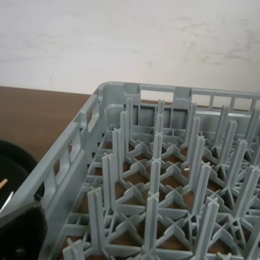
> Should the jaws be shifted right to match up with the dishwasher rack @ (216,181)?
yes
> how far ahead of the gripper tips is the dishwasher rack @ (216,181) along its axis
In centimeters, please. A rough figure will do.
21 cm
